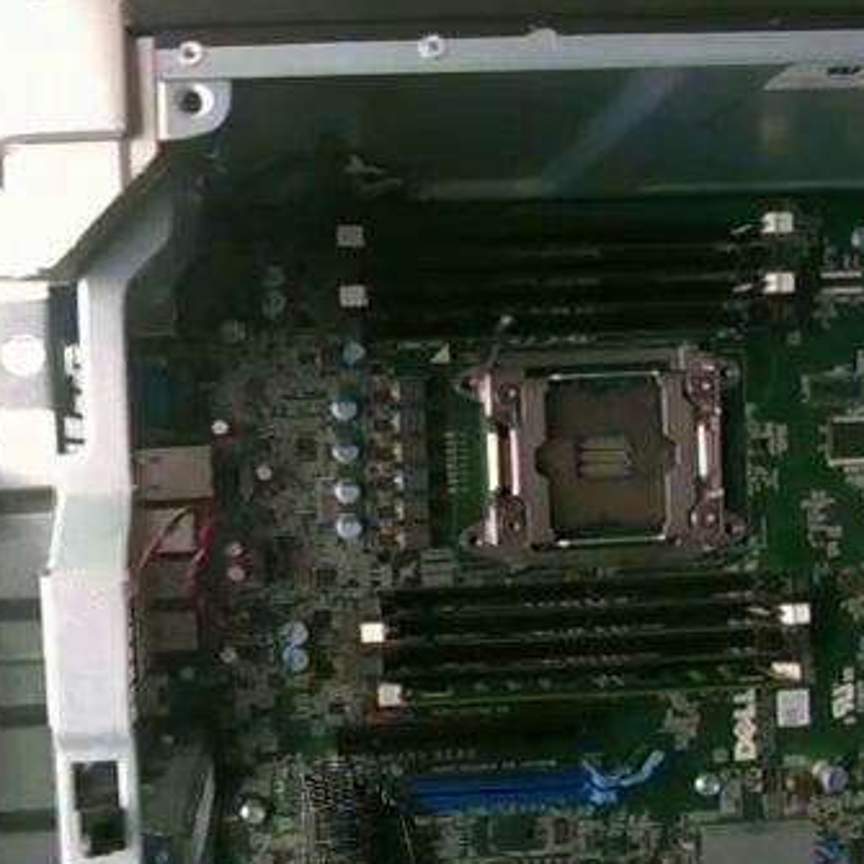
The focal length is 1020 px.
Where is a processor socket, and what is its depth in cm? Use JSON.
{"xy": [604, 439], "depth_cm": 36.0}
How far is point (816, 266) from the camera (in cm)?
36.3
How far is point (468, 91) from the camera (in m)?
0.250
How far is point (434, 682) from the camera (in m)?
0.354
